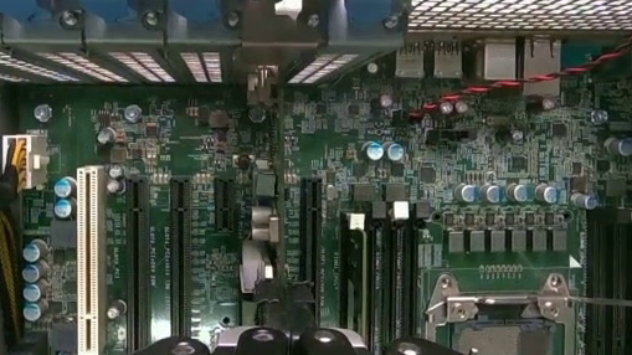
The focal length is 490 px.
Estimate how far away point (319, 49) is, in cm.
13.2
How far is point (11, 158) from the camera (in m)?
0.199
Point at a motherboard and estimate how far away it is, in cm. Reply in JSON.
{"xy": [432, 224], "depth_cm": 23.7}
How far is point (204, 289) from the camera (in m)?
0.232
